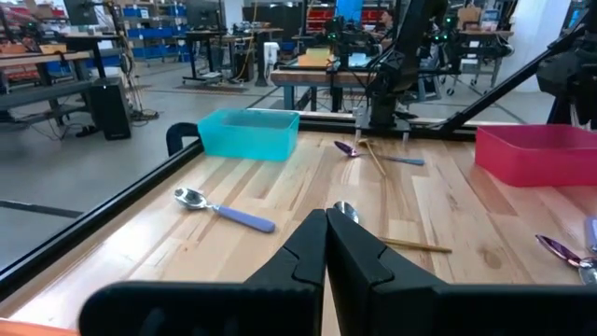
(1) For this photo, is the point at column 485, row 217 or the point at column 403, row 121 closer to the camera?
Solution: The point at column 485, row 217.
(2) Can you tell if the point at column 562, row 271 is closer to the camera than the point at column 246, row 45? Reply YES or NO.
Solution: YES.
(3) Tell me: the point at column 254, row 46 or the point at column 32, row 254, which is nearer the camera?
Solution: The point at column 32, row 254.
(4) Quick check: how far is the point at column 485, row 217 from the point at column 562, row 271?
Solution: Around 106 mm.
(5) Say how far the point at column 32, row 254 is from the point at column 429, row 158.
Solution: Around 616 mm.
